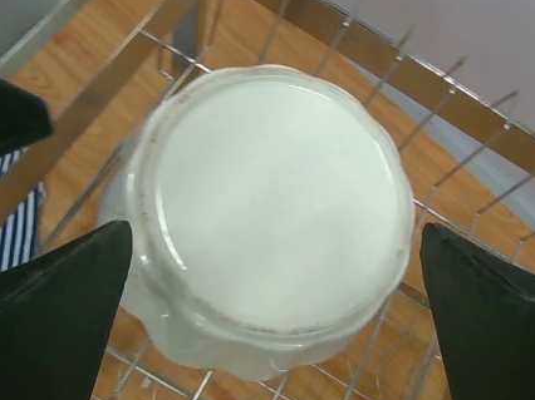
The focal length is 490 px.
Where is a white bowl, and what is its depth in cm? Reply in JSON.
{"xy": [261, 189], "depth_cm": 19.1}
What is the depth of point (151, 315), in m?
0.18
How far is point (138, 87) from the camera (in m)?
0.61
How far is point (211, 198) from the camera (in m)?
0.18
